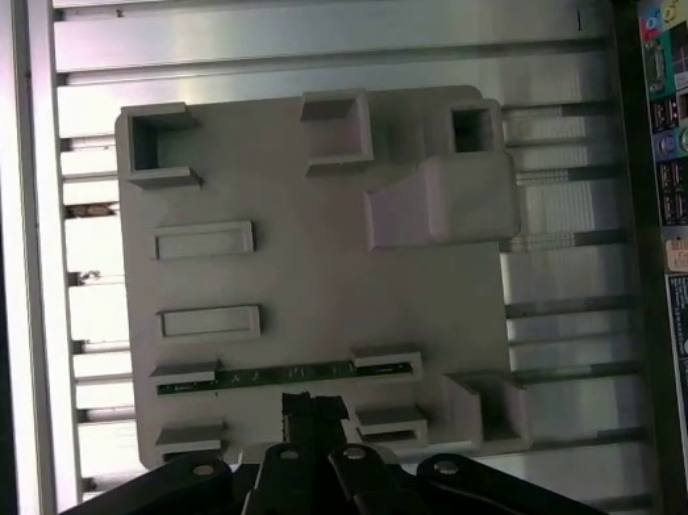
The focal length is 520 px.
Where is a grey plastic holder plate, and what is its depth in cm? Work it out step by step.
Location: (291, 291)
Edge pixels: (128, 290), (499, 261)
Size in pixels = √((499 - 128)² + (290 - 261)²) = 372 px
Actual size ≈ 21.6 cm
Depth = focal length × actual size / size in pixels = 520 × 21.6 / 372 = 30.2 cm
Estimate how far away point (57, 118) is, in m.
0.31
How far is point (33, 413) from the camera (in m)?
0.30
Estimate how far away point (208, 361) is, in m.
0.30
